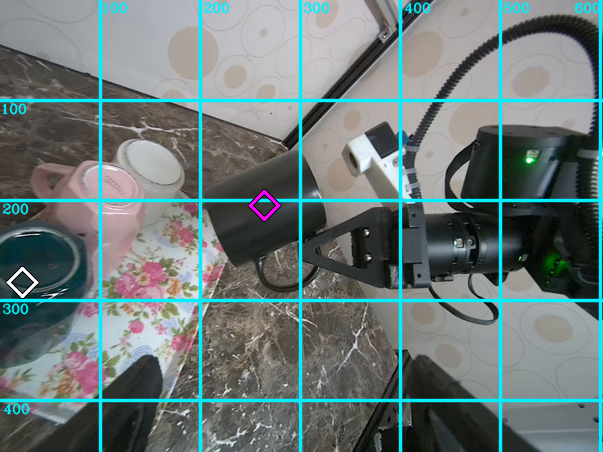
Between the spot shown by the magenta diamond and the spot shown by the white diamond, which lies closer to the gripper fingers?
The spot shown by the magenta diamond
